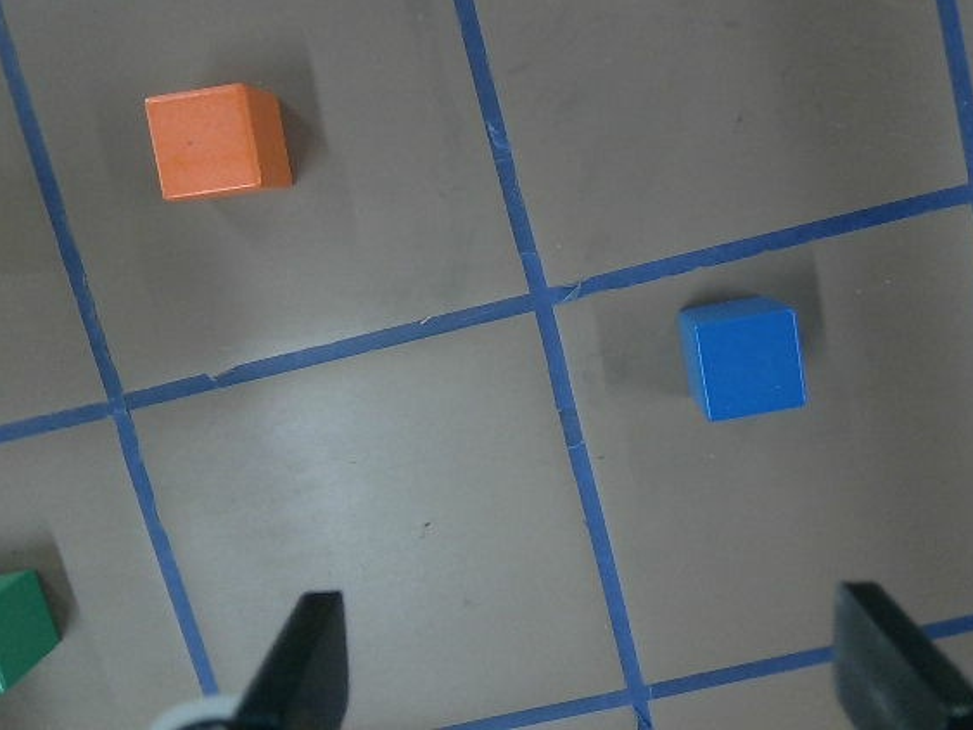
| the blue block seen at x=742, y=353 fingertip range (cm) | 24.7 |
| remaining end effector advance to the green block seen at x=12, y=633 (cm) | 27.1 |
| tool-frame planar fingertip move to the green block seen at x=12, y=633 (cm) | left by 29.8, down by 14.5 |
